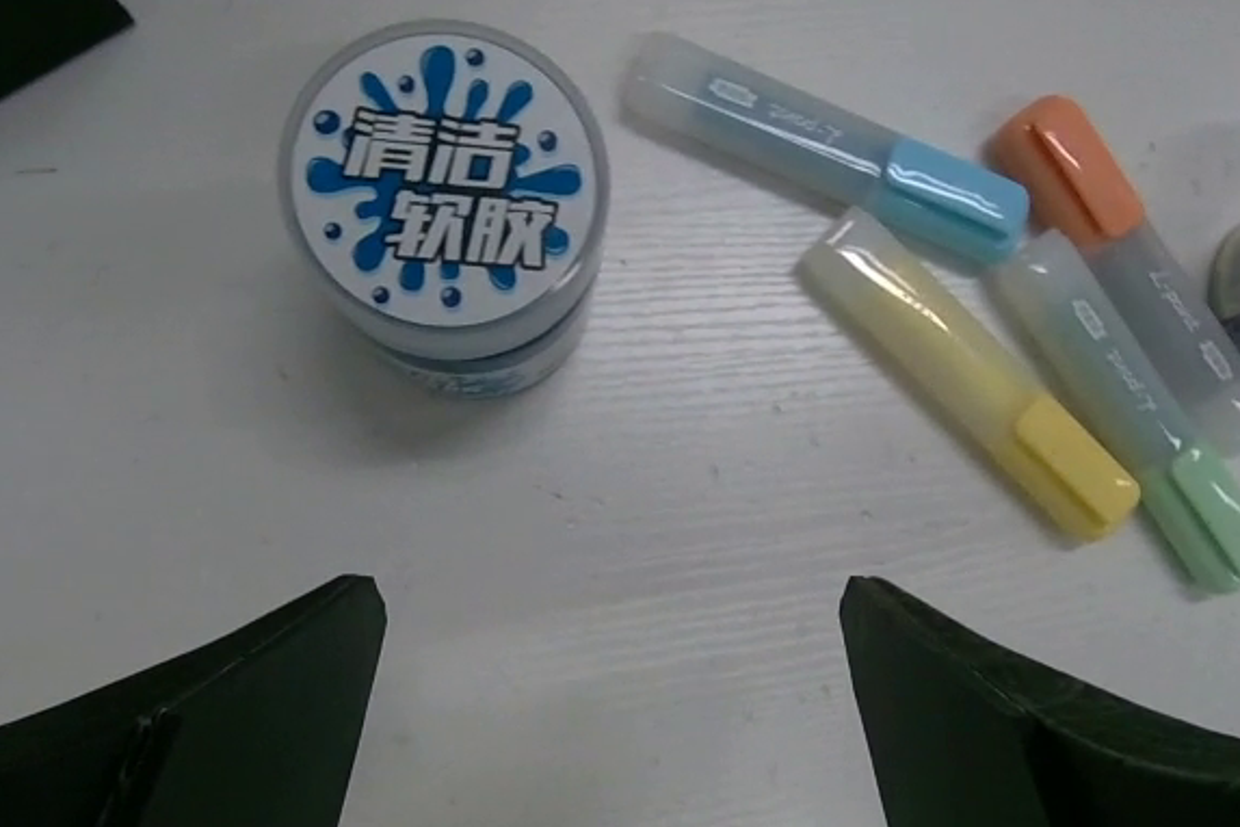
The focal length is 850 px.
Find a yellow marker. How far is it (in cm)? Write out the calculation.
Position in the image: (860, 267)
Edge pixels: (826, 236), (1120, 520)
Size in the image = √((1120 - 826)² + (520 - 236)²) = 409 px
True size ≈ 11.4 cm
Depth = focal length · true size / size in the image = 850 · 11.4 / 409 = 23.7 cm
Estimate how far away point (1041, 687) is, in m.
0.092
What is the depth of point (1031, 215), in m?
0.249
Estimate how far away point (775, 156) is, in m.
0.233
